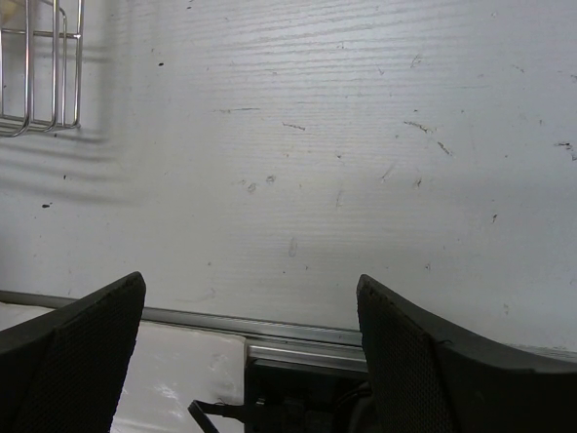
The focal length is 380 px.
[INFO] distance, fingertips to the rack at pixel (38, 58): 11 inches.
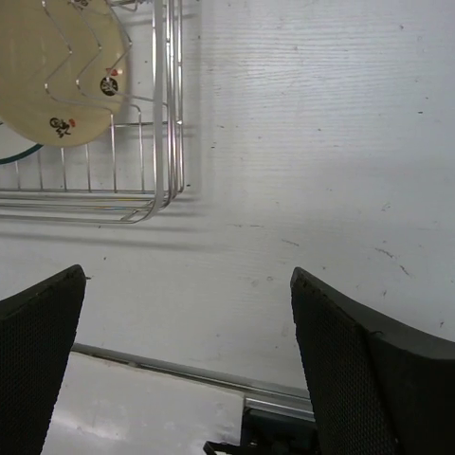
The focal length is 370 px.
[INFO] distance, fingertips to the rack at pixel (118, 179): 10 inches.
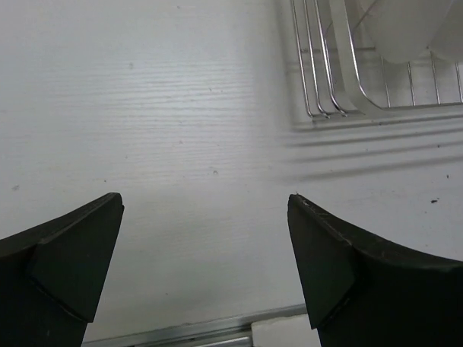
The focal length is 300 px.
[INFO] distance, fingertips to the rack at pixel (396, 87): 11 inches.
